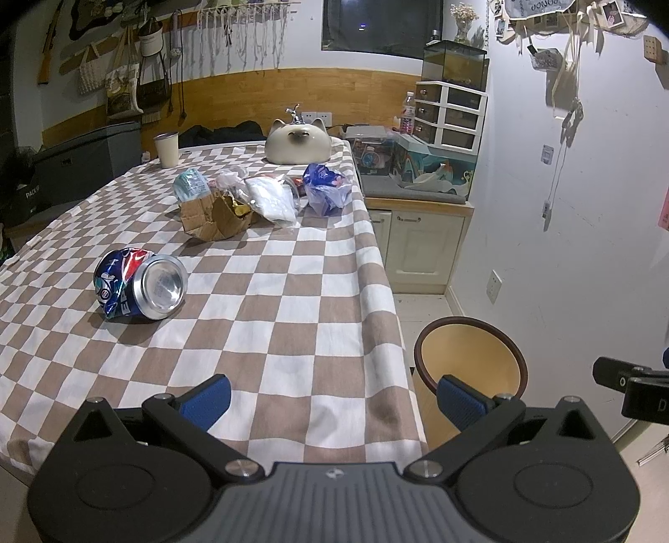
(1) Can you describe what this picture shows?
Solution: A black gripper with two blue-padded fingers faces a cloth-covered table holding a blue can, a pile of crumpled packaging, a paper cup and an animal-shaped container, with a bin and cabinet to the right.
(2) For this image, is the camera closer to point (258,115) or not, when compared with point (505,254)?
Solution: No.
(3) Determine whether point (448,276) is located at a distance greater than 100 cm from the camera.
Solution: Yes.
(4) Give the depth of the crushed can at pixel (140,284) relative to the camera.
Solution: Somewhere near 24 cm.
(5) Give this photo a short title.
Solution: Clearing Up a Messy Table
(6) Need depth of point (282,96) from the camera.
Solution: Roughly 143 cm.
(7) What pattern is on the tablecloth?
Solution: Brown and white checks
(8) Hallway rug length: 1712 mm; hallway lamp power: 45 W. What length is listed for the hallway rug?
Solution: The hallway rug is listed as 1712 mm long.
